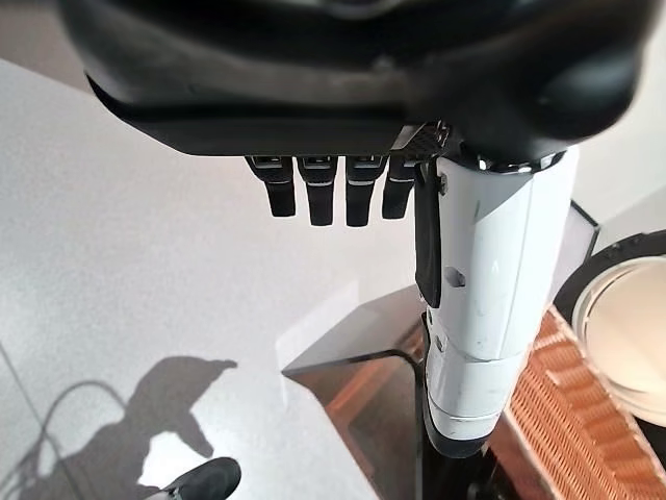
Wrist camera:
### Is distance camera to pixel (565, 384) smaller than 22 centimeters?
no

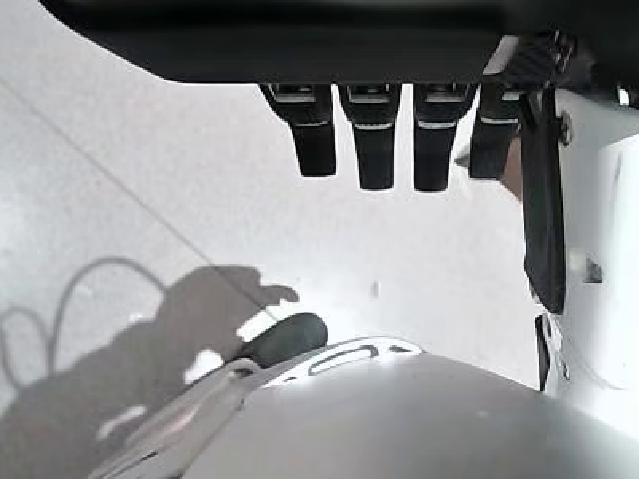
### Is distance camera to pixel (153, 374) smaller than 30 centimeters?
no

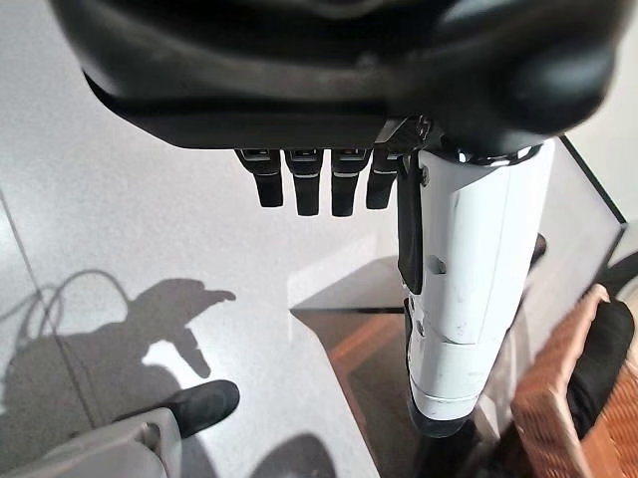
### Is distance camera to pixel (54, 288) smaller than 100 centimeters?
yes

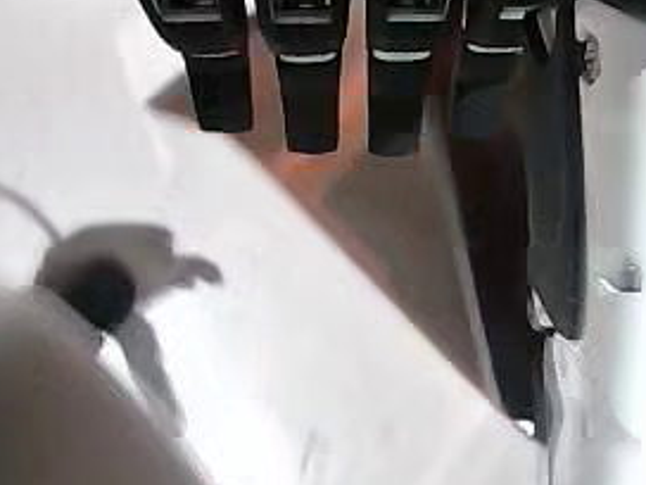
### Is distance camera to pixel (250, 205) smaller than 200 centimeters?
yes

